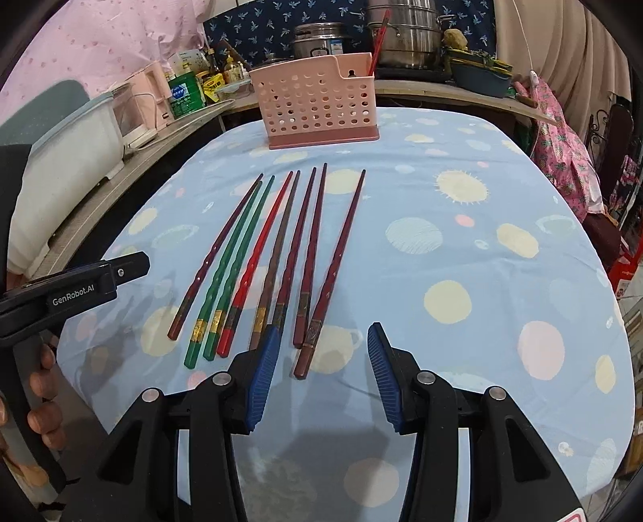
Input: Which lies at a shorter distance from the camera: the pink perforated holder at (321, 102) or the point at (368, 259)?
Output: point at (368, 259)
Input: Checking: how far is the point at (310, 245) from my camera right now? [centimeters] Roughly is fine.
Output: 21
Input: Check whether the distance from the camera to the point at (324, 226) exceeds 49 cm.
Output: no
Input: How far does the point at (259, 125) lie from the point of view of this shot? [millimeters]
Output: 513
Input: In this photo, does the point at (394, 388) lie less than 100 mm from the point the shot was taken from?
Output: yes
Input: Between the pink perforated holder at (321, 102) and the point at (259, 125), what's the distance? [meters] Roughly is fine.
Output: 0.27
